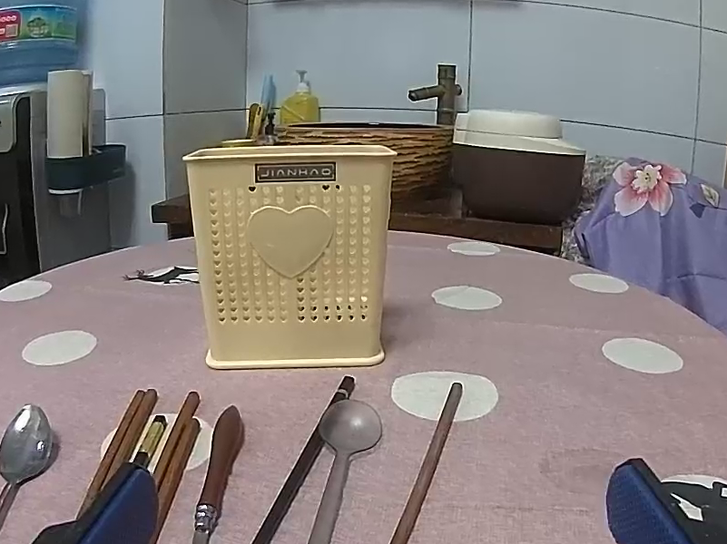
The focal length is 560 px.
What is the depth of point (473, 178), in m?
0.910
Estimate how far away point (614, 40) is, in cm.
116.2
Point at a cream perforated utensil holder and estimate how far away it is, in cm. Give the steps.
Pixel: (290, 227)
Edges: (197, 257), (386, 255)
Apparent span = sqrt((386 - 197)**2 + (257 - 255)**2) = 189 px
Real span ~ 12.9 cm
Distance from the camera = focal length * real span / apparent span = 560 * 12.9 / 189 = 38.2 cm
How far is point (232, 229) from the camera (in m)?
0.359
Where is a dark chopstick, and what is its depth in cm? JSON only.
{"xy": [457, 391], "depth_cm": 36.6}
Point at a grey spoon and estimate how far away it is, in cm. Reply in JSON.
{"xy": [351, 427], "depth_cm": 30.9}
